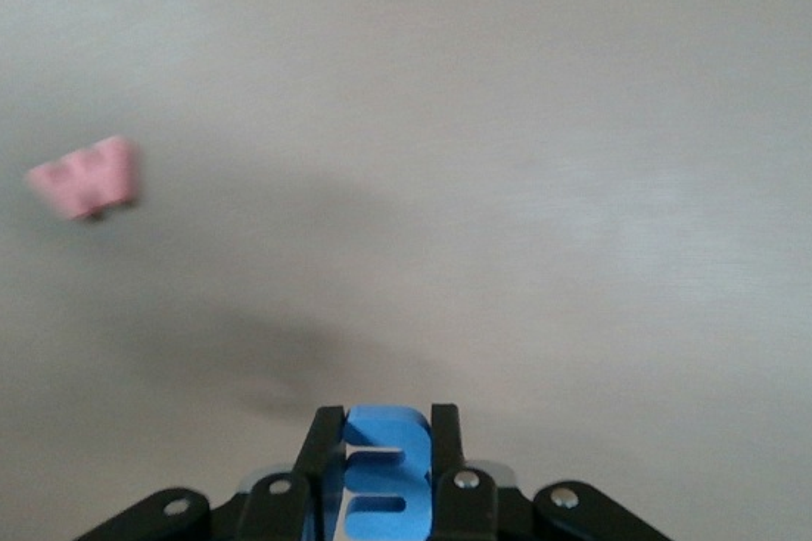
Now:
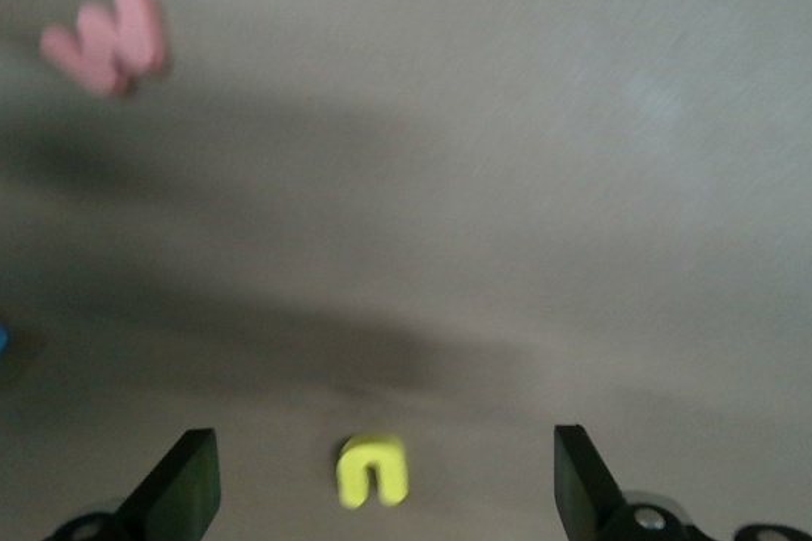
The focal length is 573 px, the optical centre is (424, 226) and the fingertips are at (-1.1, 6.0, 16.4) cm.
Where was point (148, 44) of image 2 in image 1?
[118, 186]
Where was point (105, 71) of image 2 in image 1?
[77, 205]
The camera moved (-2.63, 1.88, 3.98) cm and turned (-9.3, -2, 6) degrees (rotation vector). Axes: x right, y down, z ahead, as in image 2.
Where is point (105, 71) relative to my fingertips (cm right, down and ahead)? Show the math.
Same point in image 1: (77, 205)
Lens distortion: small
Corrected for the turn = (77, 205) rotated by (9.3, 2, -6) degrees = (94, 148)
Parallax in y = 148 − 71 = 77 px
Pixels from centre = 148 − 226 = -78 px
Depth = (focal length × move down − pixels from centre × move ahead) / parallax = (573 × 1.88 − (-78) × 3.98) / 77 = (1077.24 − (-310.44)) / 77 = 1387.68 / 77 = 18.0 cm
Right of the camera ≈ -10.1 cm
Down from the camera ≈ -5.0 cm
Offset = (right, down, depth) − fingertips = (-10.1, -5.0, 18.0) − (-1.1, 6.0, 16.4) = (-9.0, -11.0, 1.6) cm
Between the fingers? no
